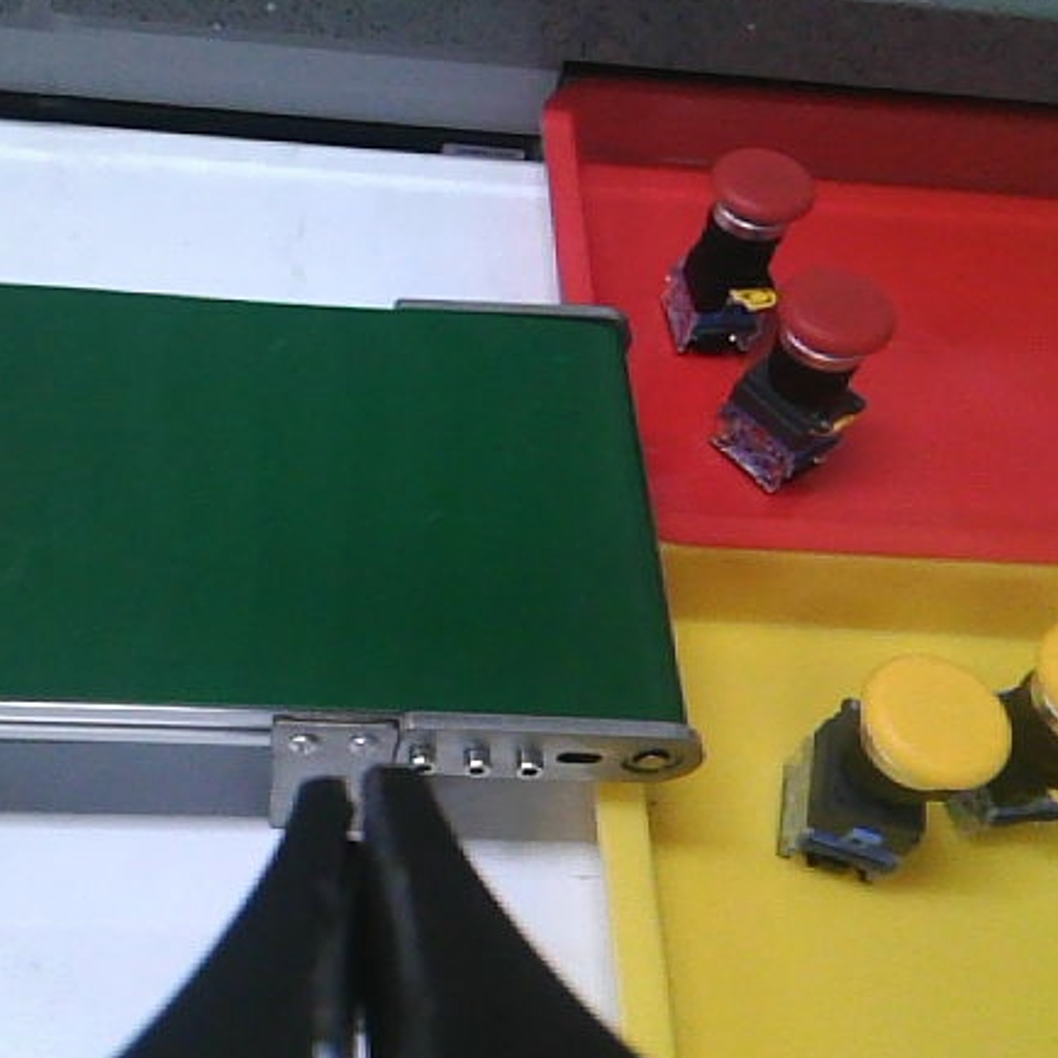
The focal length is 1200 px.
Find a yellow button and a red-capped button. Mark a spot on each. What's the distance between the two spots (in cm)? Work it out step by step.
Yellow button: pixel (937, 727), depth ≈ 30.9 cm
Red-capped button: pixel (759, 184), depth ≈ 43.3 cm
Difference across the image ≈ 17.5 cm
Depth difference = 43.3 - 30.9 = 12.4 cm
Total distance = sqrt(difference across the image^2 + depth difference^2) = sqrt(17.5^2 + 12.4^2) = 21.4 cm
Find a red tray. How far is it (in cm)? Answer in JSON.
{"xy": [995, 215], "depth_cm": 55.0}
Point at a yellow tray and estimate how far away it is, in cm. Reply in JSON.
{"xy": [954, 1005], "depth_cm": 34.3}
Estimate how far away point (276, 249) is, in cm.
51.0
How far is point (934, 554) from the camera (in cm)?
39.9
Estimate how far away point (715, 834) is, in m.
0.369
